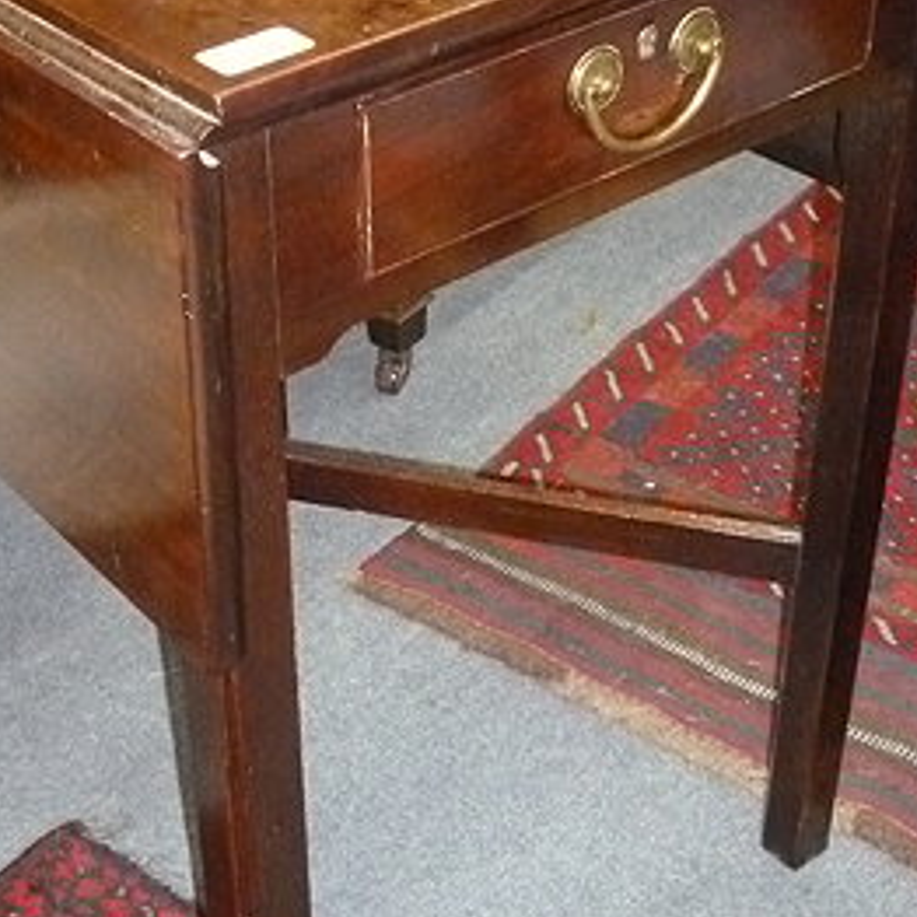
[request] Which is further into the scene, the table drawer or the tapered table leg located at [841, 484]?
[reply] the tapered table leg
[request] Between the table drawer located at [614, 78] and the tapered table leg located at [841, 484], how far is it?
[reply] about 49 cm
